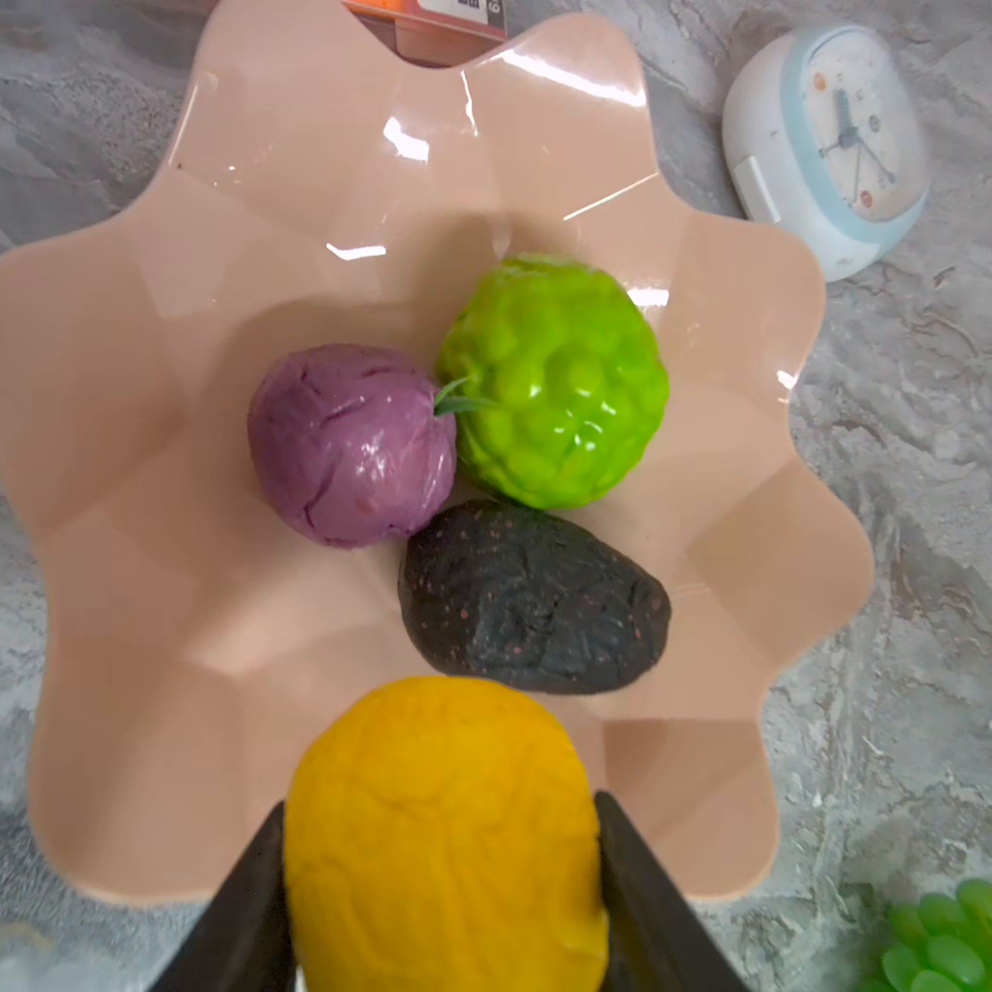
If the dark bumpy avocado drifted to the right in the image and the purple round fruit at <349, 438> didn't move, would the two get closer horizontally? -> No.
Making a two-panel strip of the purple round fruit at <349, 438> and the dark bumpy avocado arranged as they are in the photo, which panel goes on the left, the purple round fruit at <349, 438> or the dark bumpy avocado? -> The purple round fruit.
